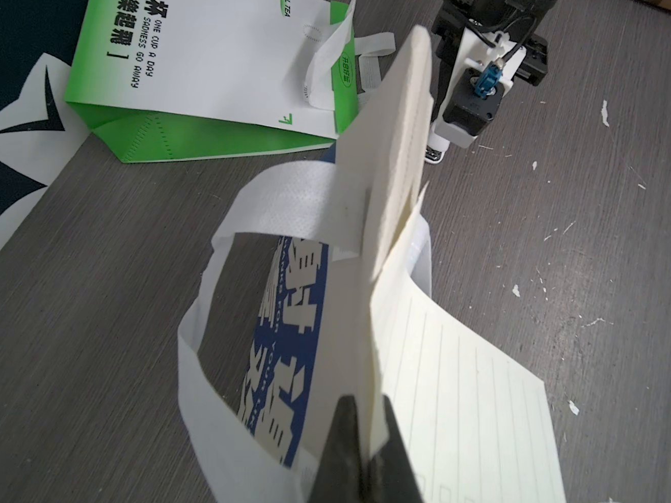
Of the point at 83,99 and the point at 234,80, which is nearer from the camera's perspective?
the point at 83,99

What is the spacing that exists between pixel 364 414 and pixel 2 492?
414 mm

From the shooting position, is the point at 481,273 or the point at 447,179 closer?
the point at 481,273

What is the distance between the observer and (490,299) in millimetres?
333

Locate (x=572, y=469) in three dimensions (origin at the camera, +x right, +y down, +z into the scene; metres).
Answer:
(0.205, 0.175, 0.296)

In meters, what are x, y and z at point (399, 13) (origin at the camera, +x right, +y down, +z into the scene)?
(0.086, -0.297, 0.428)

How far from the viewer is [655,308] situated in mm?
319

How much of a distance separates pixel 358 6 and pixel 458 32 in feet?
0.797

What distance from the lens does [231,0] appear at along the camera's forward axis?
1.186 ft

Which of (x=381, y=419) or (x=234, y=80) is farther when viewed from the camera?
(x=234, y=80)

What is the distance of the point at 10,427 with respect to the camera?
1.128ft

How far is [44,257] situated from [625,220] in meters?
0.614

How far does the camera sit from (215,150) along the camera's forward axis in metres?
0.380

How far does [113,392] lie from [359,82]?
1.309ft

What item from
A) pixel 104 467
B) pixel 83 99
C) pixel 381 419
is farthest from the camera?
pixel 104 467

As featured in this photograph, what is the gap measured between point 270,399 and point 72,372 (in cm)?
29.1

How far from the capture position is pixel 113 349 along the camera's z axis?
35.2cm

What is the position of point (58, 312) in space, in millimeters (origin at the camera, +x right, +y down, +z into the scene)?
(-274, 55, 366)

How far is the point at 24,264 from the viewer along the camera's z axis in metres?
0.383

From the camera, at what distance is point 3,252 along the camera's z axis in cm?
38.8

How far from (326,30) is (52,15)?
285mm

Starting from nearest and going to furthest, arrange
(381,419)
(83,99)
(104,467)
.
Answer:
(381,419)
(83,99)
(104,467)

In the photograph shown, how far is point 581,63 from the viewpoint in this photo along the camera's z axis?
389 mm
